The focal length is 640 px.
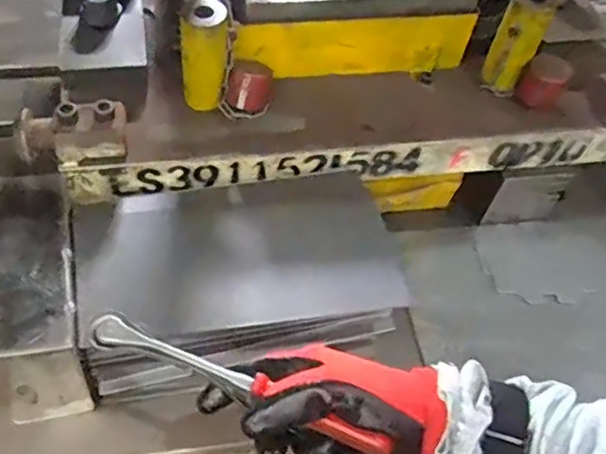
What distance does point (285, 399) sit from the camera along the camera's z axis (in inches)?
15.33

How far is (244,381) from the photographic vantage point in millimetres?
421

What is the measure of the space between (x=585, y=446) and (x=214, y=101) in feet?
1.32

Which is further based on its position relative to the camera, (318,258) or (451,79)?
(451,79)

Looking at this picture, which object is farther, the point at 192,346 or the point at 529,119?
the point at 529,119

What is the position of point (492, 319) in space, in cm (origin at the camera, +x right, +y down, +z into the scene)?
(18.6, 9.2, 65.8)

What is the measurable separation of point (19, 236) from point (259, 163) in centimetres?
21.8

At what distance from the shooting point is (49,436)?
547mm

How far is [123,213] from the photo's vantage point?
520 mm

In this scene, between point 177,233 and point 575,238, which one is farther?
point 575,238

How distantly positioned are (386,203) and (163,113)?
0.25 metres

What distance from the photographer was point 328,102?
2.057ft

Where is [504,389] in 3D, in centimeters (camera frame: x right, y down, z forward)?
(12.8, 10.3, 42.4)

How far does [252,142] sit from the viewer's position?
1.912ft

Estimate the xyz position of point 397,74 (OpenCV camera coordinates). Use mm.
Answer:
(96, -155, 664)

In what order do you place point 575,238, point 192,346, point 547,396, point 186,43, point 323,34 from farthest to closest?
point 575,238, point 323,34, point 186,43, point 192,346, point 547,396

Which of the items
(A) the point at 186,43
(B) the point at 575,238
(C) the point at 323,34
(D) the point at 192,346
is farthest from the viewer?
(B) the point at 575,238

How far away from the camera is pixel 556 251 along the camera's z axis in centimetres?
71.5

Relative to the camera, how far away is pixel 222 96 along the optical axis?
23.44 inches

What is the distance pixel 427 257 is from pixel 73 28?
0.42m

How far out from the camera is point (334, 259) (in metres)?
0.56

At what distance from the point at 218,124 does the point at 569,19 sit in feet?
1.31

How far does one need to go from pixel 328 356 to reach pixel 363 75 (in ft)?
1.11
